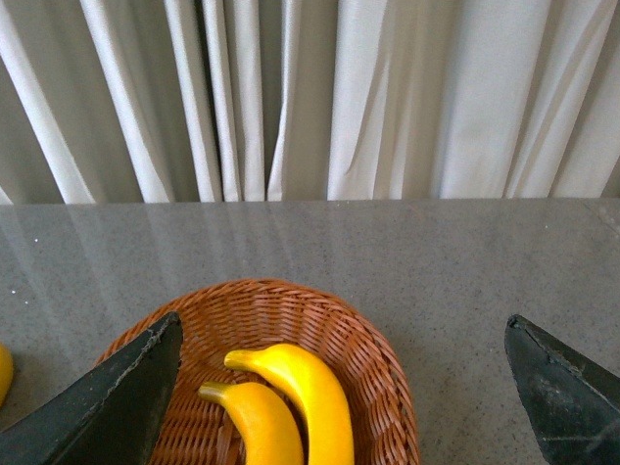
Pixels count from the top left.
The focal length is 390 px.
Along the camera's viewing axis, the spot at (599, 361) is 365 mm out.
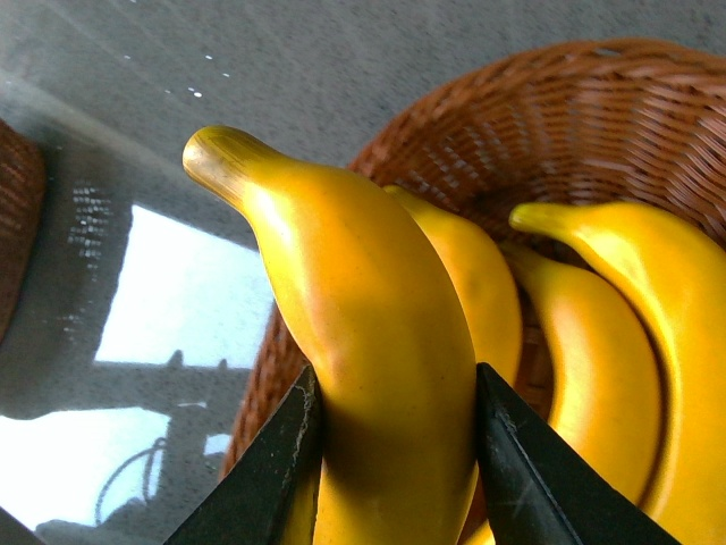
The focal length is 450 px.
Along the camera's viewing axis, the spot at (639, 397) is 173 mm out.
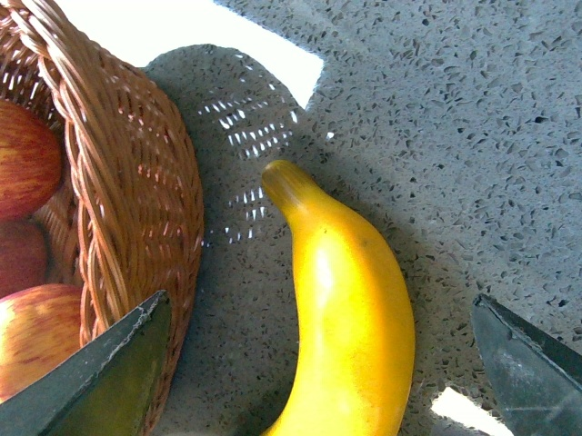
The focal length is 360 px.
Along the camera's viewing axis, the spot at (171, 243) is 160 mm out.
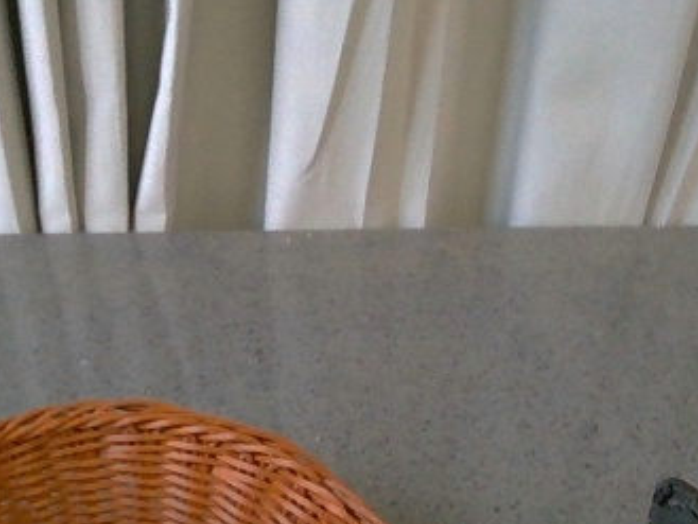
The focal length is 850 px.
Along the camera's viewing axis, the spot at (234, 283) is 583 mm out.
